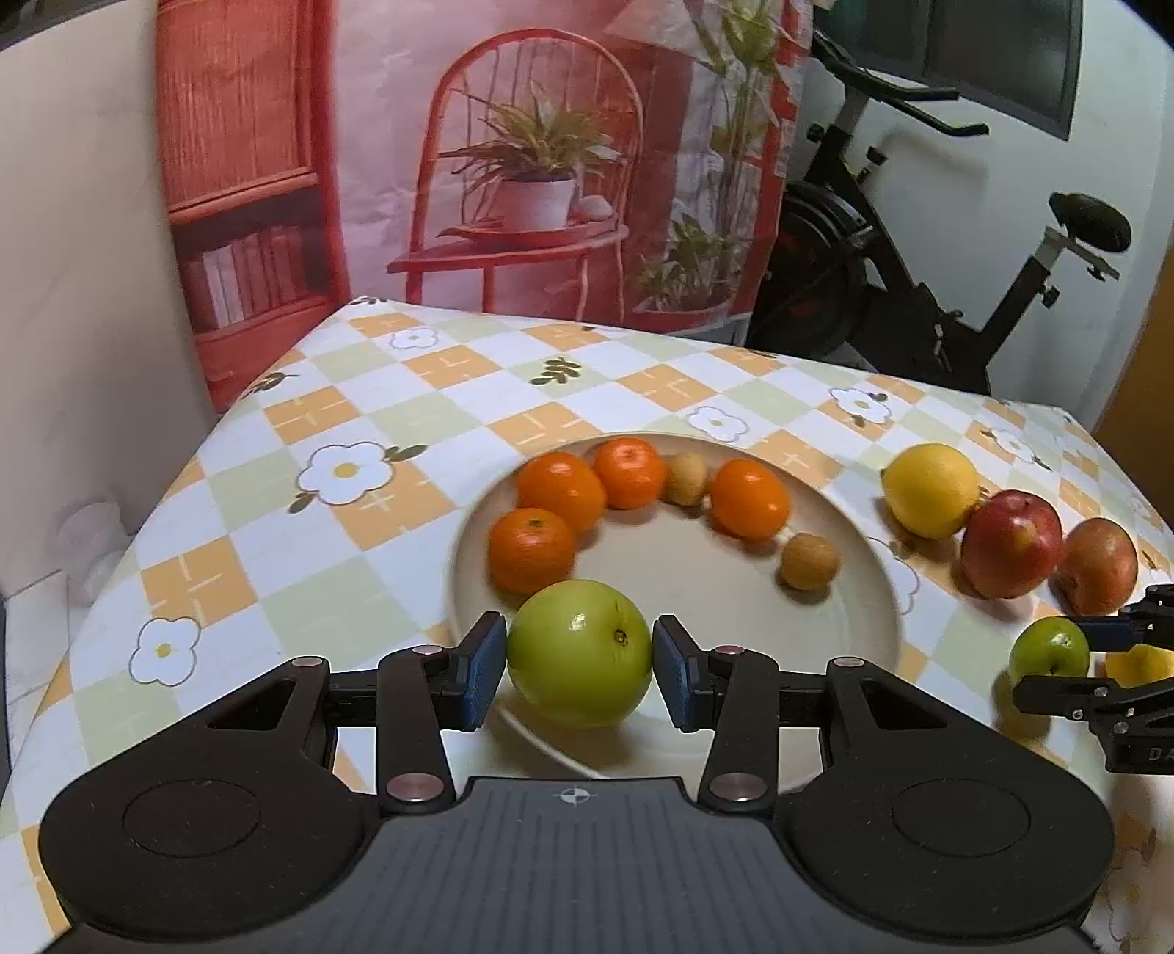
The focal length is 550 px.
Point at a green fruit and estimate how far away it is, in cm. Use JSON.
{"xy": [579, 652], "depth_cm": 13.9}
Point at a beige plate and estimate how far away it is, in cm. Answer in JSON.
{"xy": [844, 624], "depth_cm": 22.5}
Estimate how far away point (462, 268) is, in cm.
75.3
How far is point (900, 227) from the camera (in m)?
1.21
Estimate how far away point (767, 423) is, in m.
0.37
